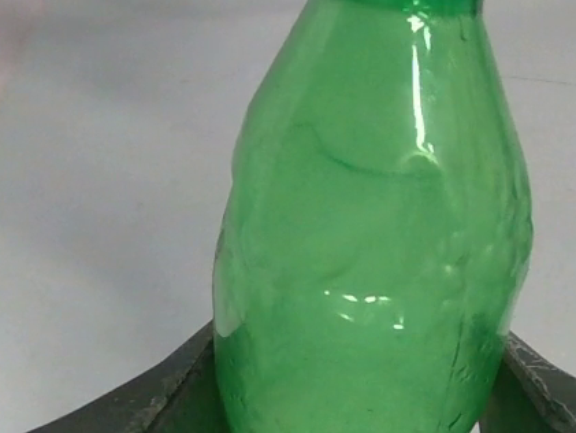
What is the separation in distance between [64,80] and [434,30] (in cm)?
55.2

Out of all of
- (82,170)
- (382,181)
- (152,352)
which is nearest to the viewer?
(382,181)

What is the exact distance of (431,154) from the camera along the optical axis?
81mm

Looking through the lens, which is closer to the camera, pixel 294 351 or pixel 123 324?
pixel 294 351

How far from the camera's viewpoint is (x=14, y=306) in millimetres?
509

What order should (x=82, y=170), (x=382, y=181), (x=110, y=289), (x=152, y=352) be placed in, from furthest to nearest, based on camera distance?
(x=82, y=170)
(x=110, y=289)
(x=152, y=352)
(x=382, y=181)

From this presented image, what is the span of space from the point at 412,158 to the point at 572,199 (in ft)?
0.833

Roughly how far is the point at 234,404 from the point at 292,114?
0.177ft

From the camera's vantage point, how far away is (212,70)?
18.75 inches

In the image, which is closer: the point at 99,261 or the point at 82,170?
the point at 99,261

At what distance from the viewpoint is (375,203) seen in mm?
82

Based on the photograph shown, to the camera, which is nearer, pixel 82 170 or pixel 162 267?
pixel 162 267

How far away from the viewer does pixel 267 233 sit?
0.289 ft

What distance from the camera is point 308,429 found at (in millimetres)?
96

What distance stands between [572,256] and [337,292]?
0.245m

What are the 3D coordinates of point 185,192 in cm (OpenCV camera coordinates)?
(-7.3, -1.7, 44.8)

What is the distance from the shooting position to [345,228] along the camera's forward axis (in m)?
0.083

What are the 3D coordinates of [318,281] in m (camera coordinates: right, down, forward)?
(0.005, 0.010, 0.086)

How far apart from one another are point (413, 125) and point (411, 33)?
0.012 metres

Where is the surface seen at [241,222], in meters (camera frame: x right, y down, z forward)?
(-0.007, 0.001, 0.093)

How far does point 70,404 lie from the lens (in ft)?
1.438

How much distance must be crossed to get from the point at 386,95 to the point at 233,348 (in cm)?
5.0

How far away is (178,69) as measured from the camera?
49.8 cm
